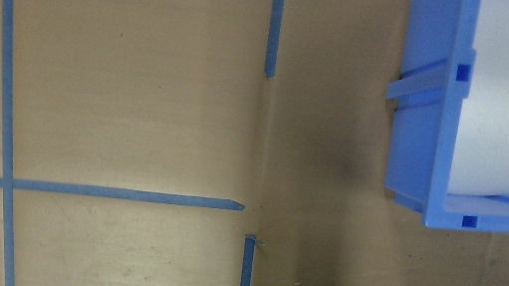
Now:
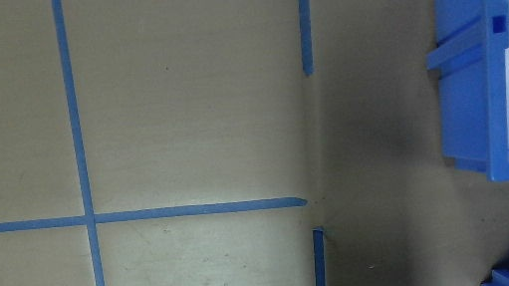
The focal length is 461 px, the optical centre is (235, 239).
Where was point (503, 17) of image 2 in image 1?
[468, 67]
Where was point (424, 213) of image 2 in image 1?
[357, 240]
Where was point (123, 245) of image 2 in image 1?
[41, 218]
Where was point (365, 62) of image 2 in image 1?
[327, 77]
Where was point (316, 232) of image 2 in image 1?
[248, 240]
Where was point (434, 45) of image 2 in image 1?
[398, 76]
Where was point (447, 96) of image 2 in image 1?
[400, 128]
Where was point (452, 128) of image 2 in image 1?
[399, 161]
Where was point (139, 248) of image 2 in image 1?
[59, 225]
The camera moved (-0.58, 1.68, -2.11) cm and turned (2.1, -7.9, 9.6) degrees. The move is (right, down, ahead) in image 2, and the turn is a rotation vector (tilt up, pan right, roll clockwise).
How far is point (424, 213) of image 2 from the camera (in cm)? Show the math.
In image 1: (357, 240)
Lens distortion: small
Corrected for the turn = (357, 240) rotated by (-2.1, 7.9, -9.6) degrees = (428, 230)
Shift in y = 230 - 213 = 17 px
Pixels from centre = 230 - 239 = -9 px
Depth = (focal length * move down - pixels from centre * move ahead) / shift = (461 * 1.68 - (-9) * (-2.11)) / 17 = (774.48 - 18.99) / 17 = 755.49 / 17 = 44.4 cm
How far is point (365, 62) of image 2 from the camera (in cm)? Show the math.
In image 1: (327, 77)
Lens distortion: small
Corrected for the turn = (327, 77) rotated by (-2.1, 7.9, -9.6) degrees = (365, 72)
Shift in y = 72 - 62 = 10 px
Pixels from centre = 72 - 239 = -167 px
Depth = (focal length * move down - pixels from centre * move ahead) / shift = (461 * 1.68 - (-167) * (-2.11)) / 10 = (774.48 - 352.37) / 10 = 422.11 / 10 = 42.2 cm
